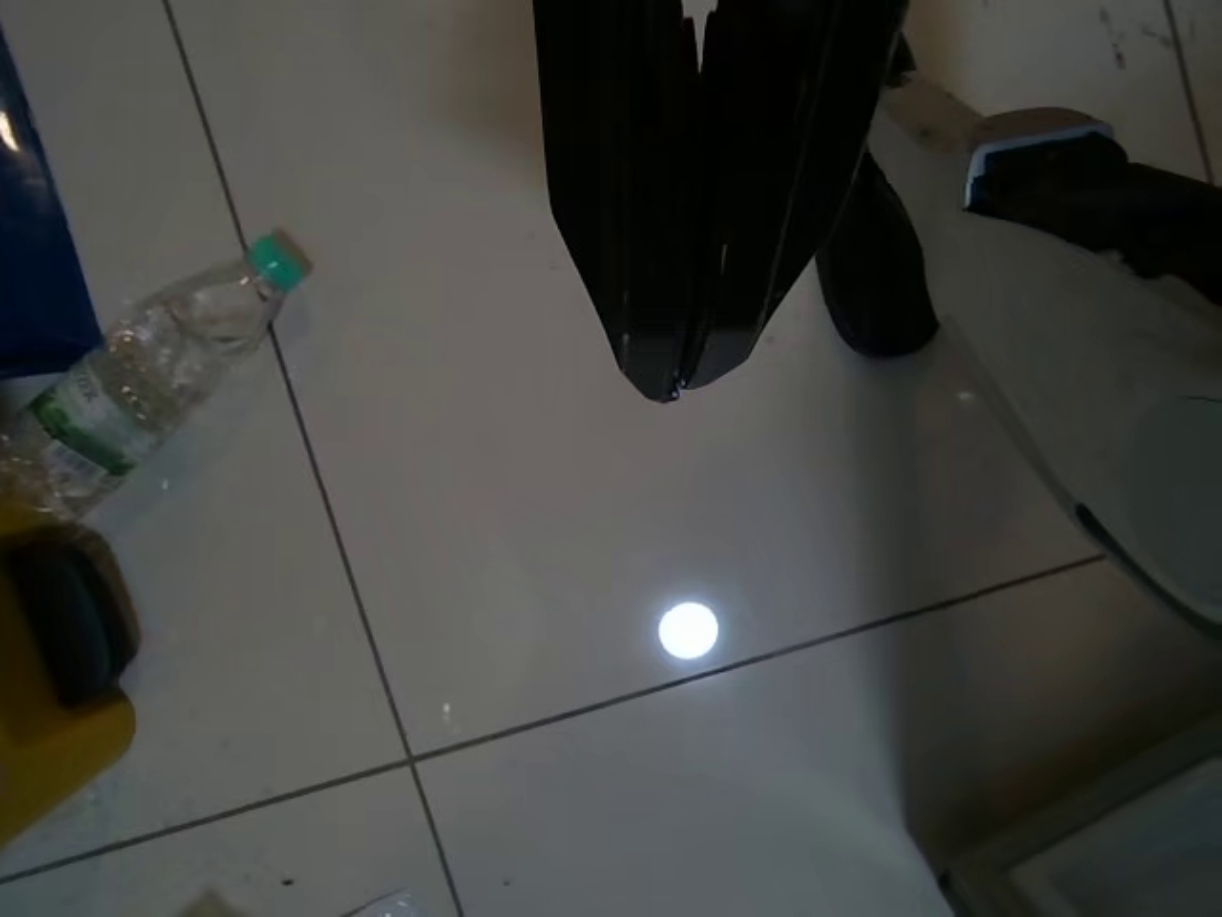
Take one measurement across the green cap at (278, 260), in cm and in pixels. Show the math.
Real size ≈ 3.2 cm
Edge pixels: (257, 239), (300, 282)
Size in pixels = √((300 - 257)² + (282 - 239)²) = 61 px
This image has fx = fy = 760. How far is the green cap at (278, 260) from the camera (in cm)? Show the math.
Distance = focal length × real size / size in pixels = 760 × 3.2 / 61 = 39.9 cm
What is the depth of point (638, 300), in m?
0.081
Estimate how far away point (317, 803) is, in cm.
46.3
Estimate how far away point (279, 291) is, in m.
0.424
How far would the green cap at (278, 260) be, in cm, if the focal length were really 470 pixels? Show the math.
Distance = focal length × real size / size in pixels = 470 × 3.2 / 61 = 24.7 cm
